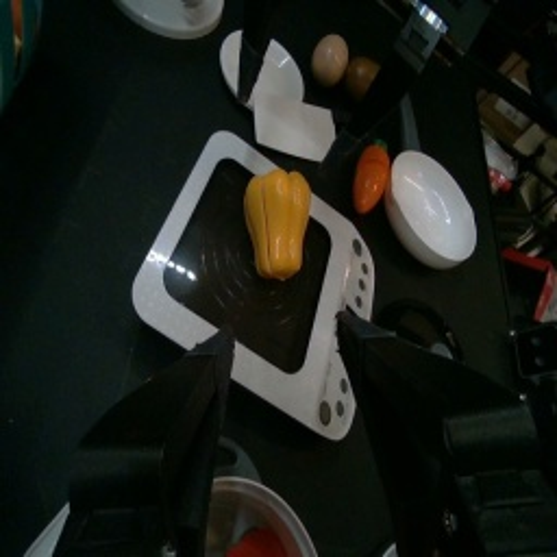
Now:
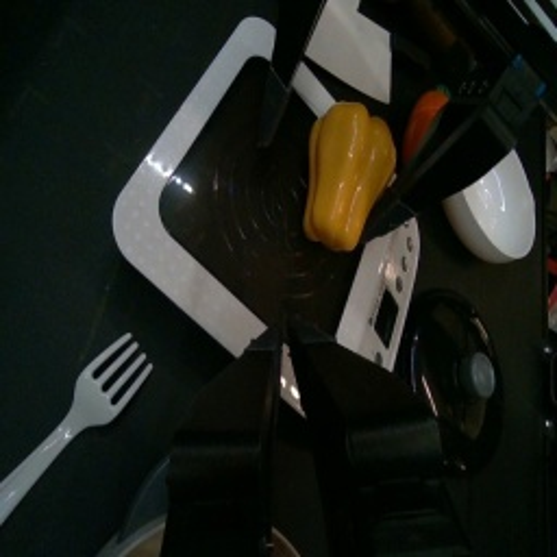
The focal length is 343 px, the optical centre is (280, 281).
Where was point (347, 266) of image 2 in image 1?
[311, 293]
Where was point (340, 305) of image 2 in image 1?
[310, 325]
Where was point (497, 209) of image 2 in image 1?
[442, 223]
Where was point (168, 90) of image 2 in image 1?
[163, 197]
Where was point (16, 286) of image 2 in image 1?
[66, 361]
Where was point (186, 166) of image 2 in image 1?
[180, 248]
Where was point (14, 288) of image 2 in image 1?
[65, 362]
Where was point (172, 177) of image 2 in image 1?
[171, 257]
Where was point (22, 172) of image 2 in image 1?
[65, 280]
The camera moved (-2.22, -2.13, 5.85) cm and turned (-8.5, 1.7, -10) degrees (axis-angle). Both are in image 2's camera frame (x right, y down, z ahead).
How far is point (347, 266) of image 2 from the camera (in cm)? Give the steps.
Same point in image 1: (311, 293)
Lens distortion: small
With the camera's turn undone = (311, 293) rotated by (8.5, -1.7, 10) degrees = (303, 247)
Disparity in x = 303 - 347 = -44 px
Pixels from centre = 303 - 280 = 23 px
Depth = (focal length · move right - pixels from centre · move ahead) / disparity = (343 · (-2.22) - 23 · 5.85) / (-44) = (-761.46 - 134.55) / (-44) = -896.01 / (-44) = 20.4 cm
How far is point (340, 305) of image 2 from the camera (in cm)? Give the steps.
Same point in image 1: (310, 325)
Lens distortion: small, but non-square pixels can throw off triangulation
Depth by eye ≈ 20.3 cm
